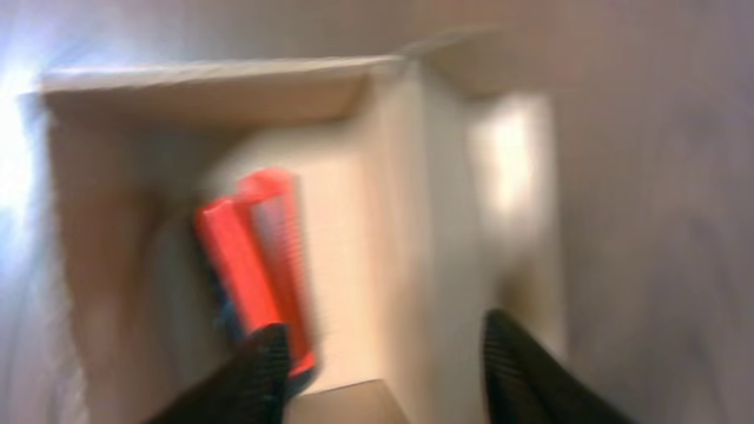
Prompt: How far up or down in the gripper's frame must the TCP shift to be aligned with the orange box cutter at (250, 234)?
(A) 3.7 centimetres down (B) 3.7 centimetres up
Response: (A)

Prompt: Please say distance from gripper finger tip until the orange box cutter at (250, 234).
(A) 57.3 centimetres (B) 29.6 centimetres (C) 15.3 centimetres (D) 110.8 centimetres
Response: (C)

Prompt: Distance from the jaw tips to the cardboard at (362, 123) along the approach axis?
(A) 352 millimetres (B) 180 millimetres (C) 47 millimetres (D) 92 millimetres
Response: (B)

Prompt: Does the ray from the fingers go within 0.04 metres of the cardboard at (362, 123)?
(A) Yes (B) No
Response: (A)

